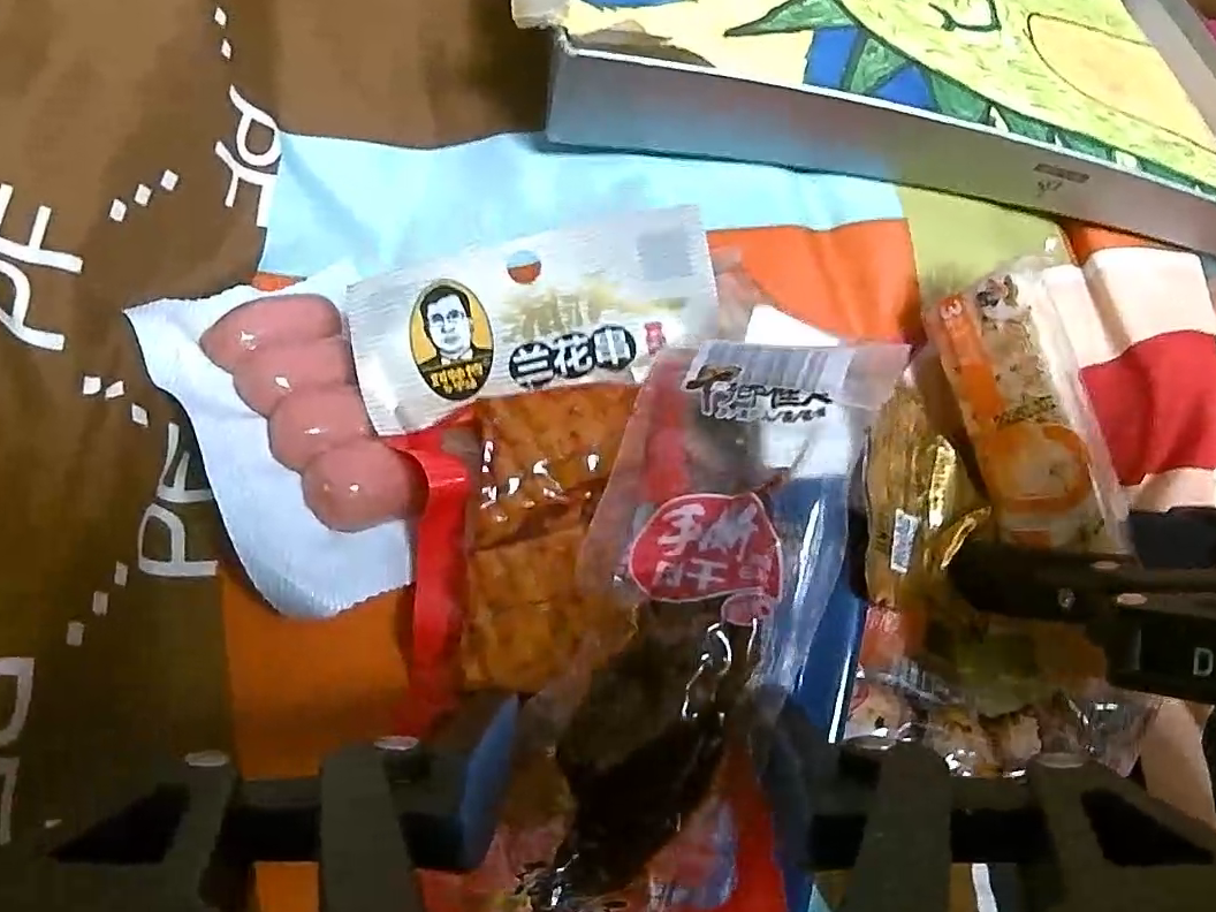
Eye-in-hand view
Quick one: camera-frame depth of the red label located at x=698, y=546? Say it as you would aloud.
One hundred fifty-three millimetres

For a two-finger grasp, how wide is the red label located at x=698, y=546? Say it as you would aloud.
Nineteen millimetres

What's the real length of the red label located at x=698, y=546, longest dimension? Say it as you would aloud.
Twenty-seven millimetres

